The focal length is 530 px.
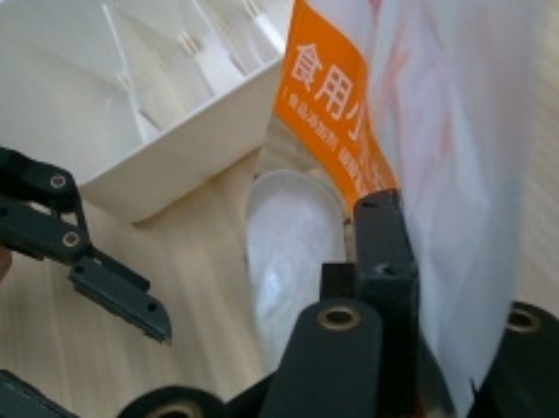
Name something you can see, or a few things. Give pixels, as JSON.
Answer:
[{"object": "bag", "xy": [439, 122]}, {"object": "tray", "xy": [134, 61]}]

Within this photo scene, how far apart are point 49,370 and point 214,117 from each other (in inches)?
5.99

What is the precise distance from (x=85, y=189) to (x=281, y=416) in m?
0.232

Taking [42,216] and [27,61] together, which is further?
[27,61]

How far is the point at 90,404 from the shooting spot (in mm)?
259

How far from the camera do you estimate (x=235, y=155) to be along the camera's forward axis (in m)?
0.291

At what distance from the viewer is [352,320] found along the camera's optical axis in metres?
0.072

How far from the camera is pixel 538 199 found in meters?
0.213

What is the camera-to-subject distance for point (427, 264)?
0.260 ft

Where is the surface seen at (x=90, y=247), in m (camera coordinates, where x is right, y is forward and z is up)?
(-0.067, 0.198, -0.014)

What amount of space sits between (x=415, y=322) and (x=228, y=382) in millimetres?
170

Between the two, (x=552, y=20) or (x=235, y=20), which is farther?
(x=235, y=20)

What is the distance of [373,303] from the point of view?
79 mm

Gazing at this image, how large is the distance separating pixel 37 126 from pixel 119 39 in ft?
0.217

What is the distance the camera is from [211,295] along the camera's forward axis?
262mm

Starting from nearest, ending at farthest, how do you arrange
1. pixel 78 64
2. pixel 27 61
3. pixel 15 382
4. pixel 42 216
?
pixel 15 382 → pixel 42 216 → pixel 27 61 → pixel 78 64

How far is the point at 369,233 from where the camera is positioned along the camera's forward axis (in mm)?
90

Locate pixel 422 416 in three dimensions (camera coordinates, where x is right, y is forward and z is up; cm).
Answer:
(2.2, 7.9, -3.2)
